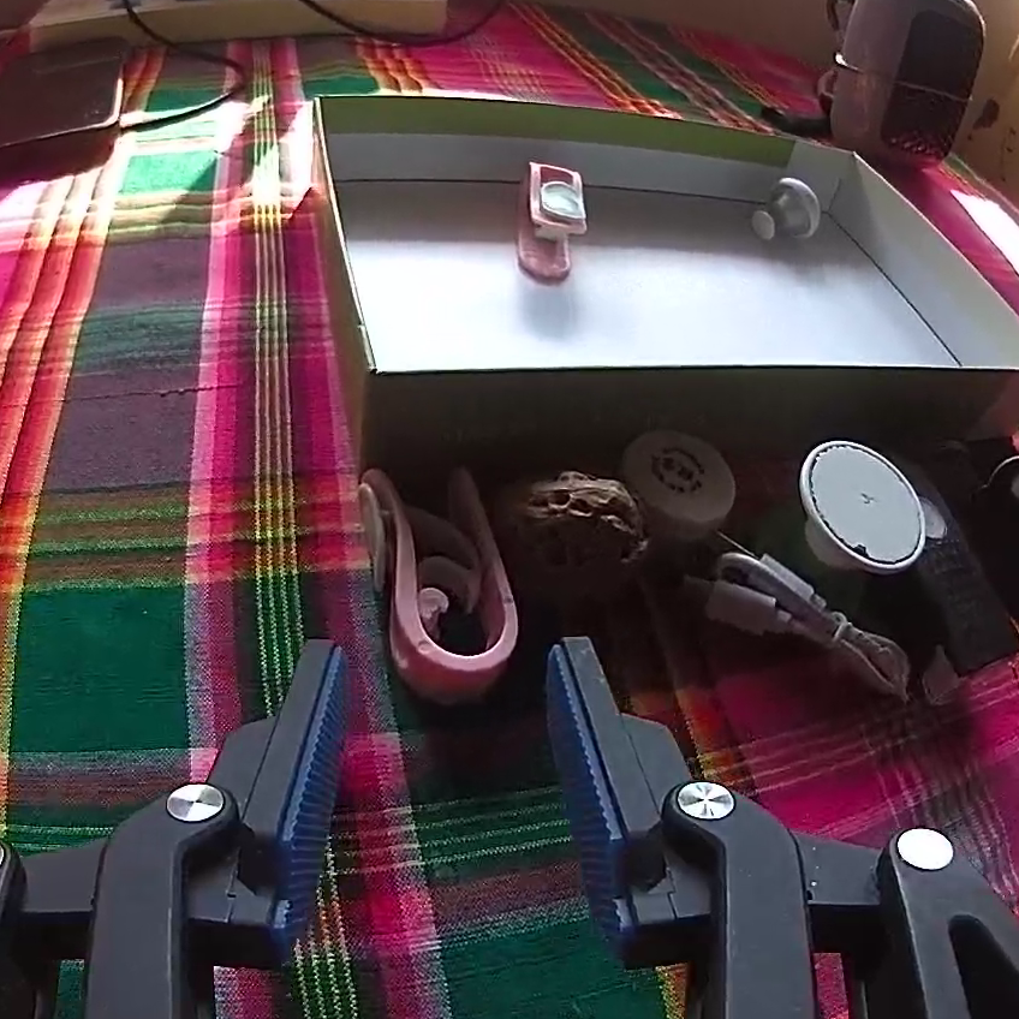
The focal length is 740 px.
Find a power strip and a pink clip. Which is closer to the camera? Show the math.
Power strip: at (400, 5), depth ≈ 37.8 cm
Pink clip: at (460, 564), depth ≈ 14.4 cm
Compare the depths: 14.4 < 37.8
Closer to the camera: pink clip
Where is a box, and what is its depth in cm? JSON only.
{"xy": [862, 329], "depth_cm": 24.1}
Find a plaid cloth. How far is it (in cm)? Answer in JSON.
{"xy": [0, 530], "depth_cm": 14.6}
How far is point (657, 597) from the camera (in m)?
0.157
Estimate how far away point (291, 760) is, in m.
0.088
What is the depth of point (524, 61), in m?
0.384
